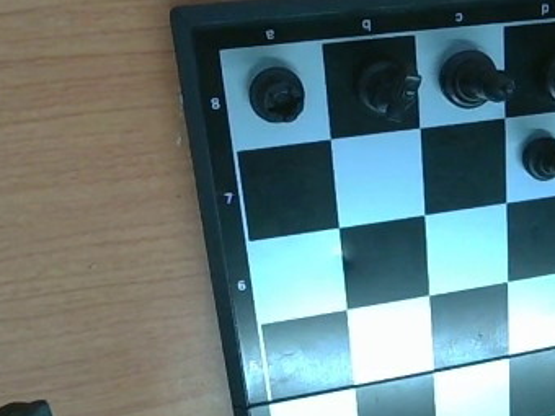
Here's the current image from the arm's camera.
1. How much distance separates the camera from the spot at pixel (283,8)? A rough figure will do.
0.20 meters or so.
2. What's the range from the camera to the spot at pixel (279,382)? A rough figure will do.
Looks like 0.24 meters.
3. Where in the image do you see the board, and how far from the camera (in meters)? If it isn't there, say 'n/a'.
(550,307), 0.24 meters
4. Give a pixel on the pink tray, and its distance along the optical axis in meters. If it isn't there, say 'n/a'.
n/a
